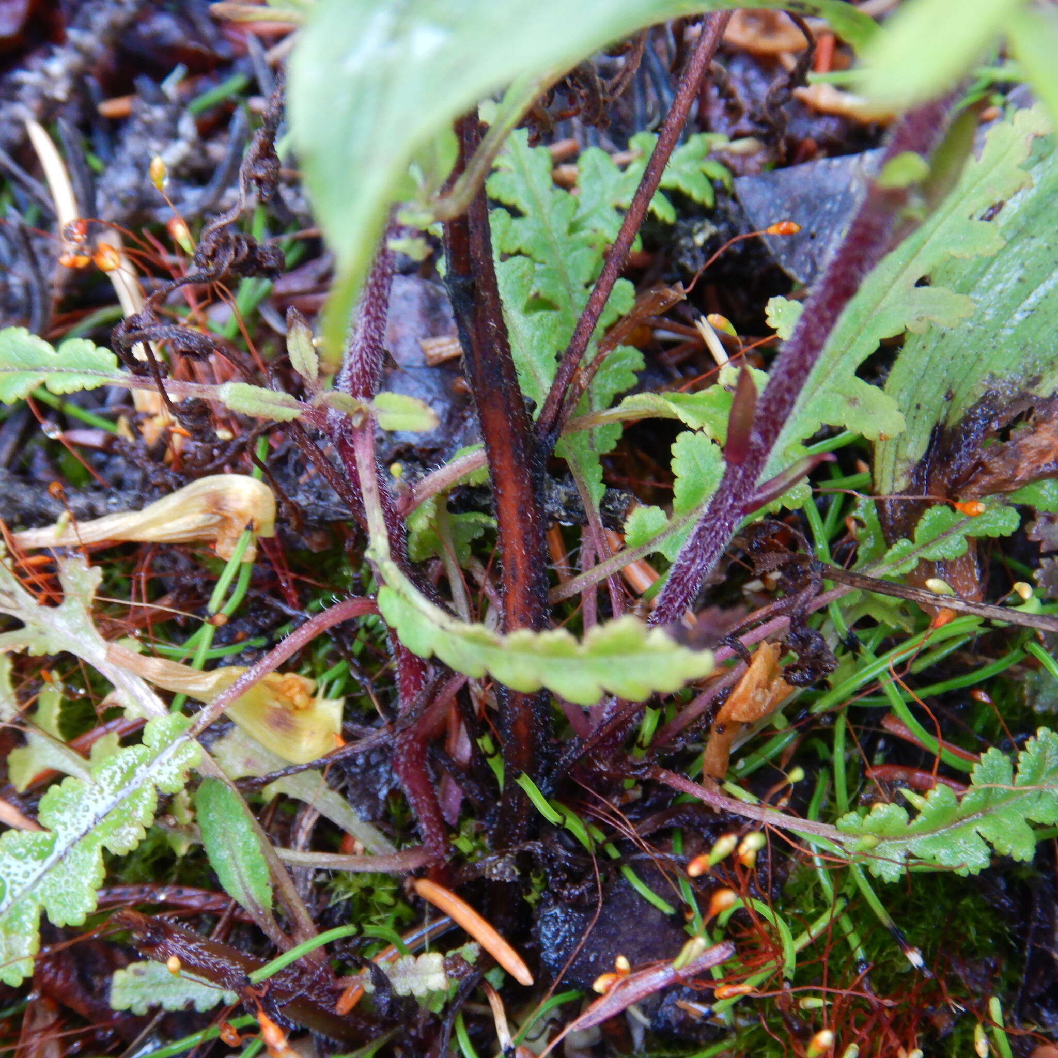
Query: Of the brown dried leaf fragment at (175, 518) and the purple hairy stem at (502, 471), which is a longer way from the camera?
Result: The brown dried leaf fragment
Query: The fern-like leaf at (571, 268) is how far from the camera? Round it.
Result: 0.11 meters
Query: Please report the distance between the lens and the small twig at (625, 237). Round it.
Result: 0.10 meters
